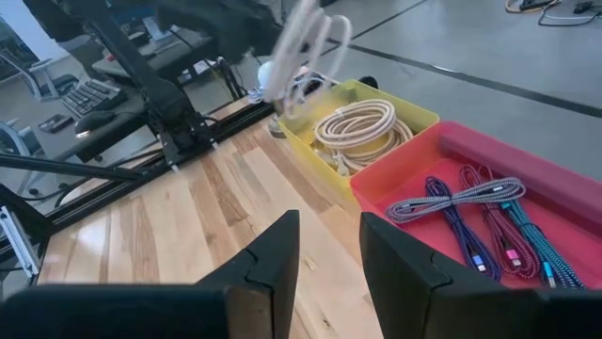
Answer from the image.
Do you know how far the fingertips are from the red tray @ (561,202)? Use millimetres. About 376 mm
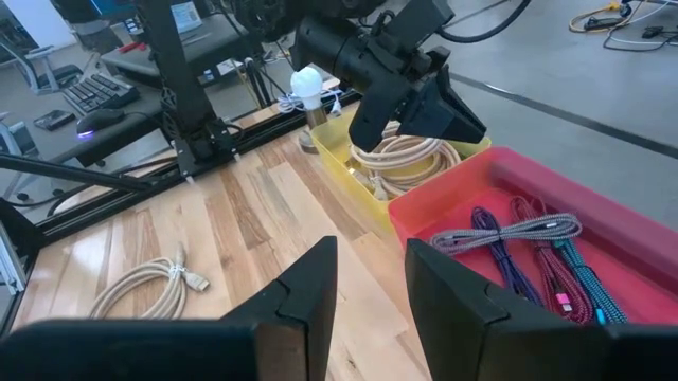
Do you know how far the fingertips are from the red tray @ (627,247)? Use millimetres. About 371 mm
